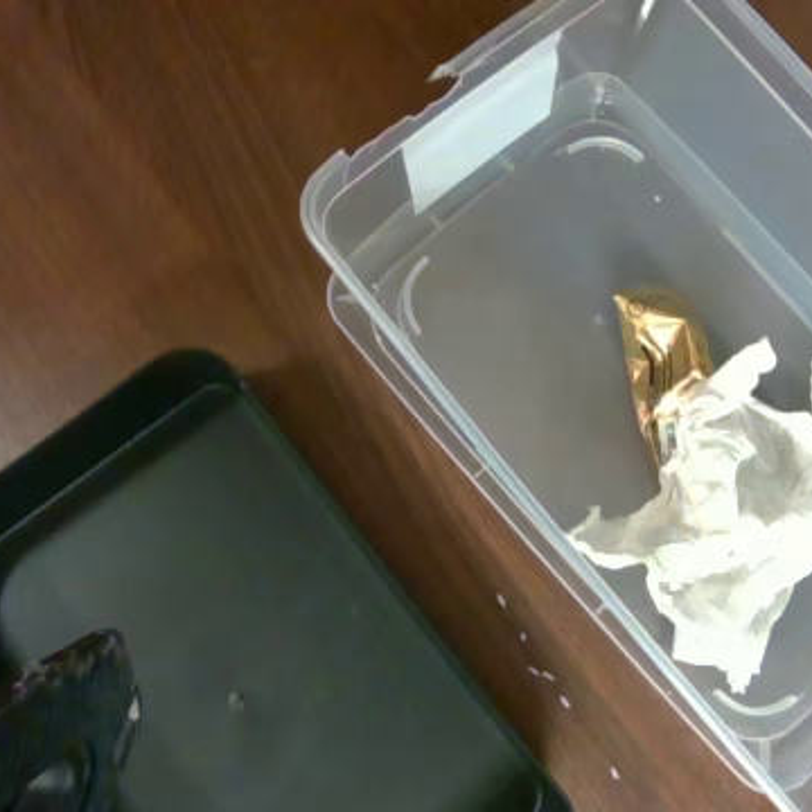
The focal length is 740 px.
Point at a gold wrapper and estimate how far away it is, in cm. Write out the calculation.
Position in the image: (664, 339)
Edges: (629, 381), (711, 363)
Apparent span = √((711 − 629)² + (381 − 363)²) = 84 px
Physical span ≈ 3.8 cm
Distance from the camera = focal length × physical span / apparent span = 740 × 3.8 / 84 = 33.5 cm
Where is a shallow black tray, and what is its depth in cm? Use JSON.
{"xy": [163, 531], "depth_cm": 33.6}
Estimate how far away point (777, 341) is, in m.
0.364
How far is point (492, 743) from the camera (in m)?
0.334
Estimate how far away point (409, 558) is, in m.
0.343
